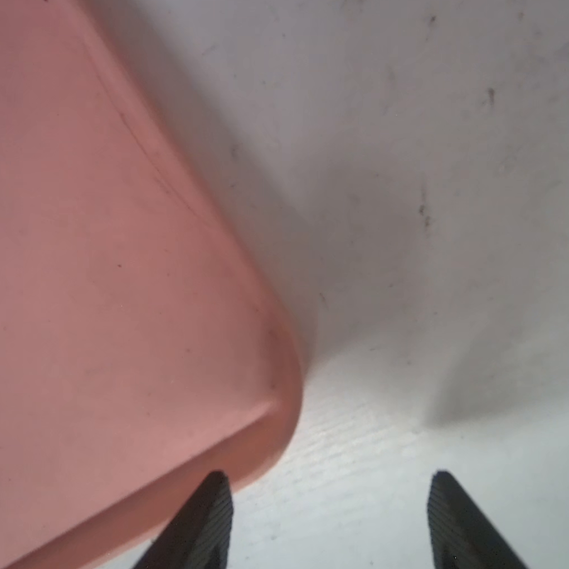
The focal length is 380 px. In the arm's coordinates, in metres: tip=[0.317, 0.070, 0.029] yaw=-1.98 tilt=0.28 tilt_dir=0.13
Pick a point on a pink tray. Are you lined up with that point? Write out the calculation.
Pink tray: pixel (45, 347)
Where the gripper would land: (339, 439)
Error right in the image ≈ -0.091 m
Error up in the image ≈ 0.025 m
Image right, in the arm's axes = (cos(yaw), sin(yaw)) = (cos(-1.98), sin(-1.98)) = (-0.398, -0.917)
Image up, in the arm's axes = (-sin(yaw), cos(yaw)) = (0.917, -0.398)
Move = error right × image right + error up × image up = -0.091 × (-0.398, -0.917) + 0.025 × (0.917, -0.398) = (0.059, 0.073) m
Goal = tip + move = (0.317, 0.070) + (0.059, 0.073) = (0.376, 0.143) m
Length of the move = √(0.059² + 0.073²) = 0.094 m
Lined up (within 0.02 m)? 0.094 ≥ 0.02, so no
